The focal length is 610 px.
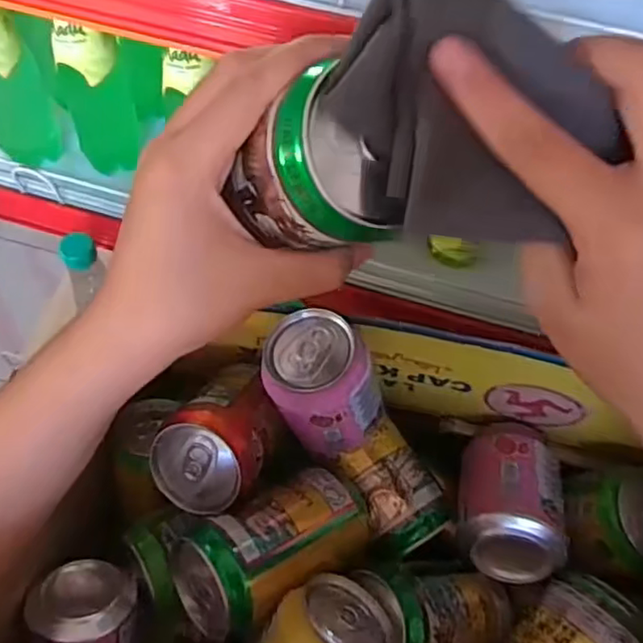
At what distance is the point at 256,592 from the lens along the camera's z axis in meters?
0.336

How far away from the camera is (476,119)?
0.198m

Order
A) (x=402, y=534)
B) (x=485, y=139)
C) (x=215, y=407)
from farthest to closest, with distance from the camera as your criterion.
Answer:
(x=402, y=534)
(x=215, y=407)
(x=485, y=139)

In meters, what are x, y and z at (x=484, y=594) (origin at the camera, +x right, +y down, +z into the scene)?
(0.101, 0.170, 0.396)

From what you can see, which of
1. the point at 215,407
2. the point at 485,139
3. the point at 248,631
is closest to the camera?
the point at 485,139

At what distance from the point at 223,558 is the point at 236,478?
0.045 metres

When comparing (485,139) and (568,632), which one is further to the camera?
(568,632)

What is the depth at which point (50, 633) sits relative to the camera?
339mm

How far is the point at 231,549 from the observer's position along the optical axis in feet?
1.096

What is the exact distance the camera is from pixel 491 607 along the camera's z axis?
1.290 feet

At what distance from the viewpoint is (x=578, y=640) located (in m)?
0.356

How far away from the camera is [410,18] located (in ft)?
0.639

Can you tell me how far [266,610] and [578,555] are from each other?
203mm

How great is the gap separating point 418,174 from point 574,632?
0.956ft

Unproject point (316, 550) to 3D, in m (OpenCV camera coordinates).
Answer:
(-0.003, 0.133, 0.362)

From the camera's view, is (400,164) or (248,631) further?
(248,631)

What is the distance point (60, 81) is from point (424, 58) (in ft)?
1.436

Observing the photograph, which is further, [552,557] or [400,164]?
[552,557]

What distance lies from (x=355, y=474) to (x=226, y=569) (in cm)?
11.3

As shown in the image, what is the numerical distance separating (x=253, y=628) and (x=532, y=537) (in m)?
0.173

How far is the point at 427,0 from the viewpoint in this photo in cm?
19.3

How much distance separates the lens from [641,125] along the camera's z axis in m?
0.191

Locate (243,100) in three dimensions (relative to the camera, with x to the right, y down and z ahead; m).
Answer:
(-0.028, -0.079, 0.215)
